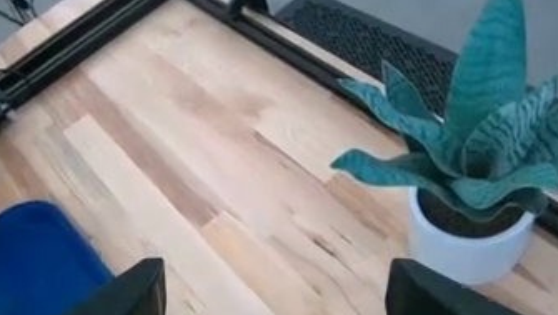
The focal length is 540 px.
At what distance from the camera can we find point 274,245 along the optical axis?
0.551 metres

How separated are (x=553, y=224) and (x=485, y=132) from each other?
158mm

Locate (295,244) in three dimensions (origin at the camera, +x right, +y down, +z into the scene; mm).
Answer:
(15, 88, 546)

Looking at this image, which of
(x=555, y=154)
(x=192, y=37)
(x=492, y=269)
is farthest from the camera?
(x=192, y=37)

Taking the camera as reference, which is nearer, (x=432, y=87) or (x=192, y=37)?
(x=192, y=37)

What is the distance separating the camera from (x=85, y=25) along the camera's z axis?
849 mm

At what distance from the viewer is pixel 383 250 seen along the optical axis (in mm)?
525

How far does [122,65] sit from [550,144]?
58.6cm

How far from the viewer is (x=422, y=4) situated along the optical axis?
7.102 feet

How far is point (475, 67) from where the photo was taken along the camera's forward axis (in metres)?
0.409

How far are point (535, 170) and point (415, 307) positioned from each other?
259mm

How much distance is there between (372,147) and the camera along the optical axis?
602 millimetres

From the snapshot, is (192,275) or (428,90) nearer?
(192,275)

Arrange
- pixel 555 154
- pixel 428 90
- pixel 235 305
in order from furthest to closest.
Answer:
pixel 428 90 > pixel 235 305 > pixel 555 154

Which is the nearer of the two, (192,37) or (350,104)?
(350,104)

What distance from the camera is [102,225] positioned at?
0.608 metres

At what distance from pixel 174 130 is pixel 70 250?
7.68 inches

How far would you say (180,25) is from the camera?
81.7 centimetres

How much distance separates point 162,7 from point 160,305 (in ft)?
2.696

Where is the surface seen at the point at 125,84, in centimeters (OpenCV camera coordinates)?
(-21.8, -10.3, 75.9)

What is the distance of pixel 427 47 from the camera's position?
1071 mm

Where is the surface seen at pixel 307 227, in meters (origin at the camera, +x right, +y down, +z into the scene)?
(0.027, 0.072, 0.556)

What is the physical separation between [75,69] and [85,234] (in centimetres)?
31.1
